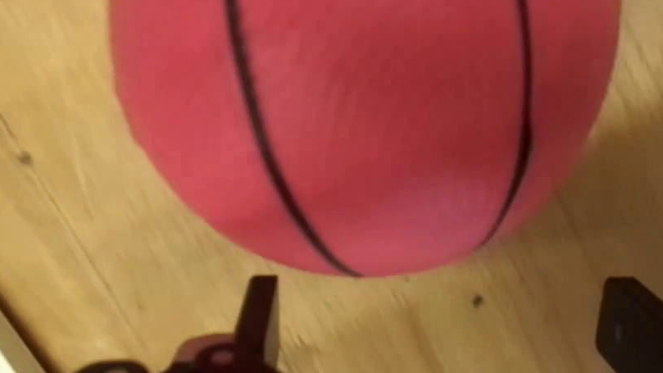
distance from camera to the surface at <522, 361>: 22.7 cm
closer to camera (the surface at <215, 285> vs the surface at <635, 305>): the surface at <635, 305>
the surface at <80, 202> z-depth: 25.4 cm
point-to-point distance the surface at <80, 202>–the surface at <635, 305>: 21.2 cm
the surface at <317, 321> camera range: 24.2 cm
the surface at <97, 56> depth estimate: 23.8 cm
d(the surface at <97, 56>, the surface at <215, 285>): 10.2 cm
direct distance the surface at <522, 361>–the surface at <317, 321>: 8.1 cm
